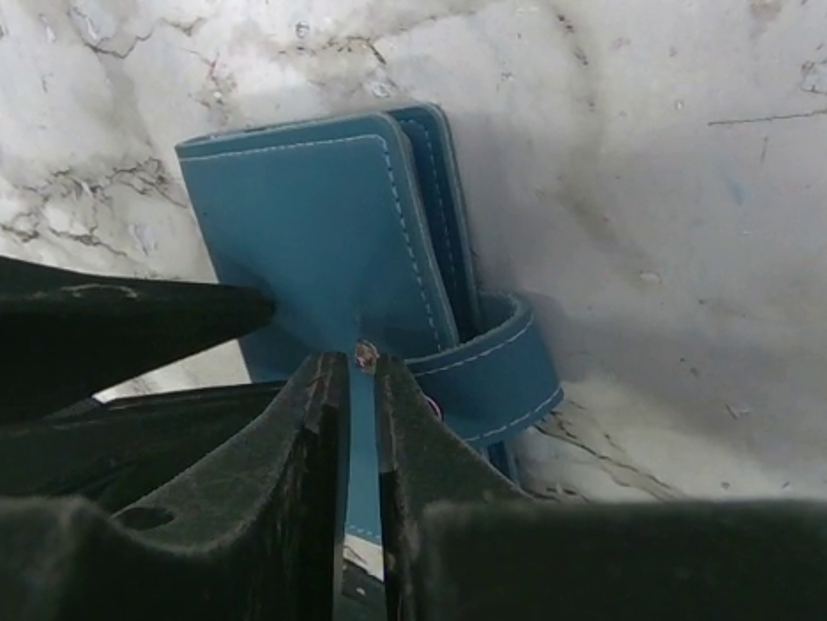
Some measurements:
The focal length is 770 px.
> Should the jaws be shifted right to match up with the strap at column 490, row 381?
yes
